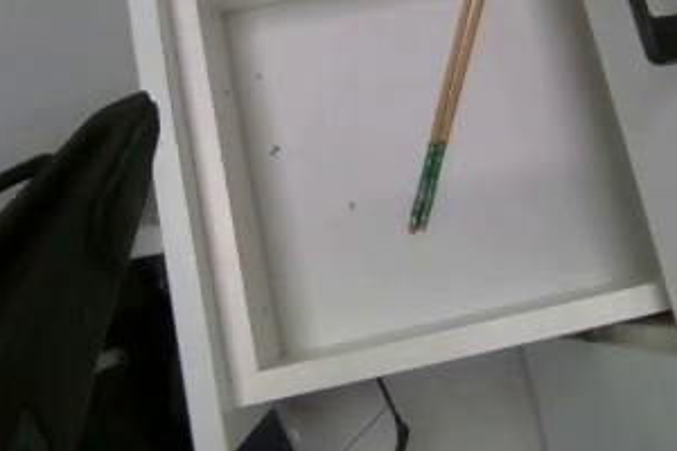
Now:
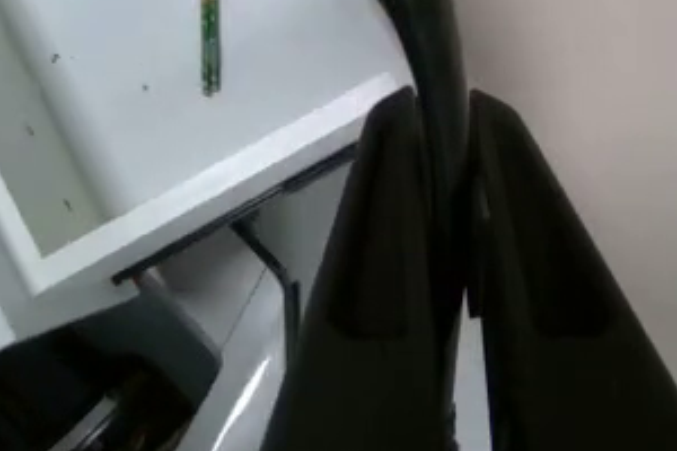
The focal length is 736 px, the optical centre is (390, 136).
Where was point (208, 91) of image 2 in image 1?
[414, 229]
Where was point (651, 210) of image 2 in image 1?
out of view
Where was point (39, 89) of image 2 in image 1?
[251, 175]
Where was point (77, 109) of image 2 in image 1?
[280, 206]
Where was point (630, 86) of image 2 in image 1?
out of view
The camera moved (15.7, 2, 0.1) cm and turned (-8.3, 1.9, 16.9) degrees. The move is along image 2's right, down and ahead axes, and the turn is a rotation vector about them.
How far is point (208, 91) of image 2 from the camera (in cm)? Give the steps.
In image 1: (414, 229)
Lens distortion: small
Corrected for the turn = (414, 229) rotated by (8.3, -1.9, -16.9) degrees = (400, 116)
Parallax in x = 400 − 208 = 192 px
Pixels from centre = 400 − 390 = 10 px
Depth = (focal length × move right − pixels from centre × move ahead) / parallax = (736 × 15.7 − 10 × 0.1) / 192 = (11555.2 − 1) / 192 = 11554.2 / 192 = 60.2 cm
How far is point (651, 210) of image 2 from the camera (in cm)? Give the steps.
In image 1: out of view, so can't triangulate
Depth ≈ 18.7 cm
